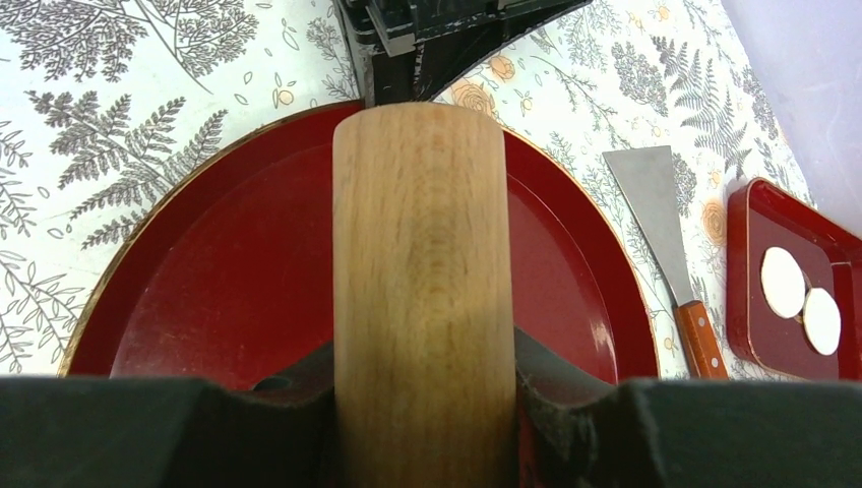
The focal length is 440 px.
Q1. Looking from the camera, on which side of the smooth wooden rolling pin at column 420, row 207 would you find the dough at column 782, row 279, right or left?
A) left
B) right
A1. B

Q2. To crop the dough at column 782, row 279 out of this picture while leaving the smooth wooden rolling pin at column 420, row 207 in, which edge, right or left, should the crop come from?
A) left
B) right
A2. B

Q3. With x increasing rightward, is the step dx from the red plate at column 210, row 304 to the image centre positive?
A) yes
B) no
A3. A

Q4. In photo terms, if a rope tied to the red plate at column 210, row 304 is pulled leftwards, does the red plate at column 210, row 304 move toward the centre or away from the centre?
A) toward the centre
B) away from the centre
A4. B

